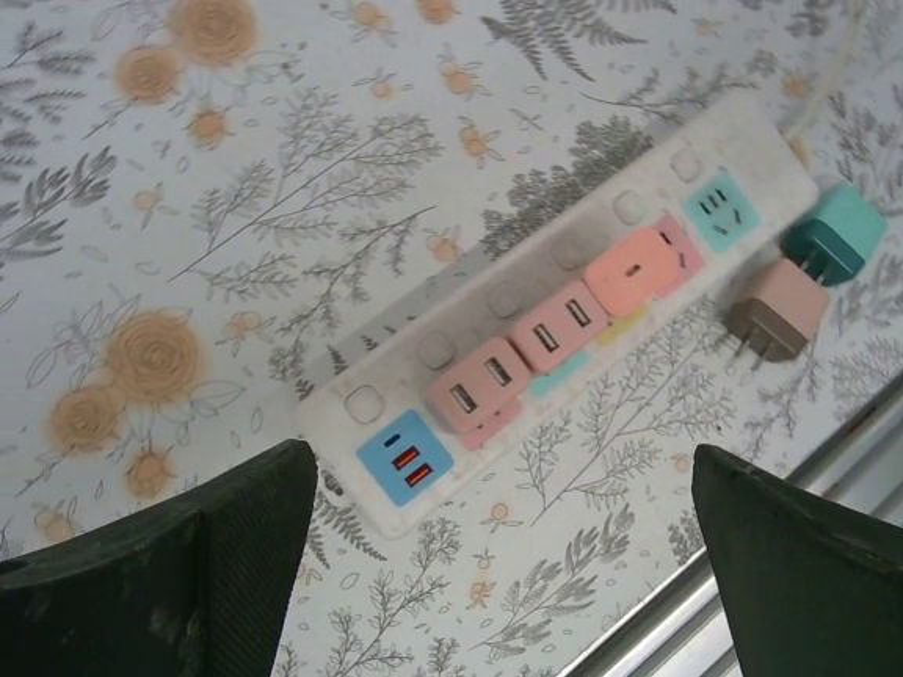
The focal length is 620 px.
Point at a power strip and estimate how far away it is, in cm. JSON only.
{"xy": [370, 416], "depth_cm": 28.5}
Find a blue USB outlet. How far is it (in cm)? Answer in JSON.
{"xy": [405, 458], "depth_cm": 28.7}
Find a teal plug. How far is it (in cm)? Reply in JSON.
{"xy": [834, 238], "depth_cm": 34.6}
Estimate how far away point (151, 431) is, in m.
0.29
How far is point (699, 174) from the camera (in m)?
0.33
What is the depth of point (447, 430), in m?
0.29
